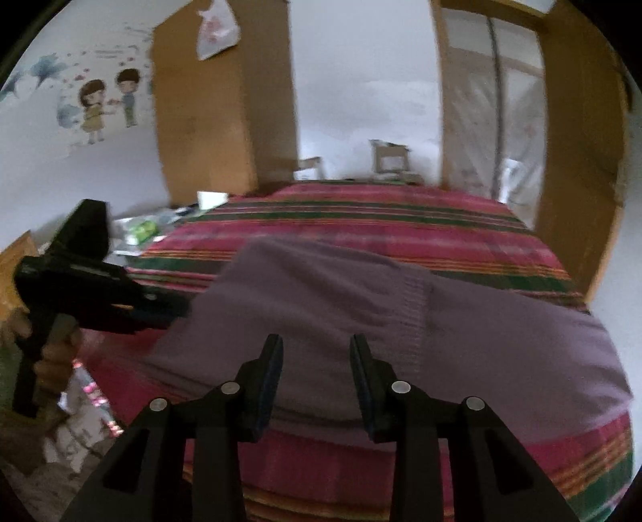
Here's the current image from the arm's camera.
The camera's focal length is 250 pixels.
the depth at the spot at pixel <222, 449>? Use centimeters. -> Approx. 4.9 cm
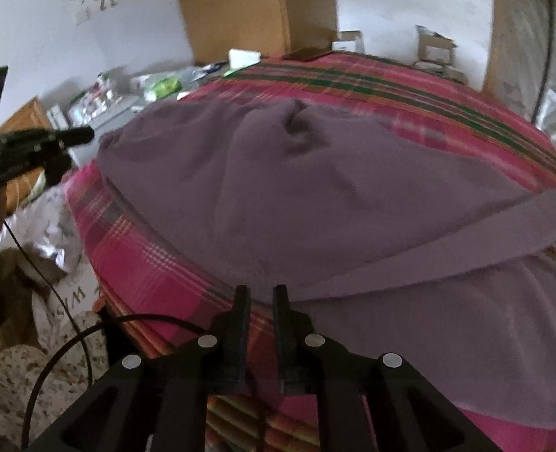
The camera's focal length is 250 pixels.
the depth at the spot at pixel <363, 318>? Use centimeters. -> Approx. 13.8 cm
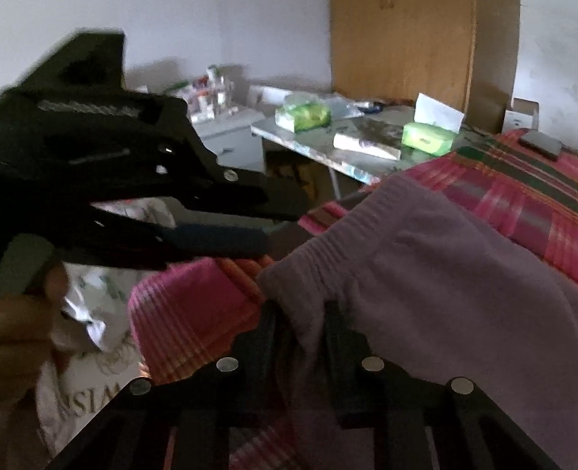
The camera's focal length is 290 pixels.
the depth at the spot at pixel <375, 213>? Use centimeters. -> Approx. 16.4 cm
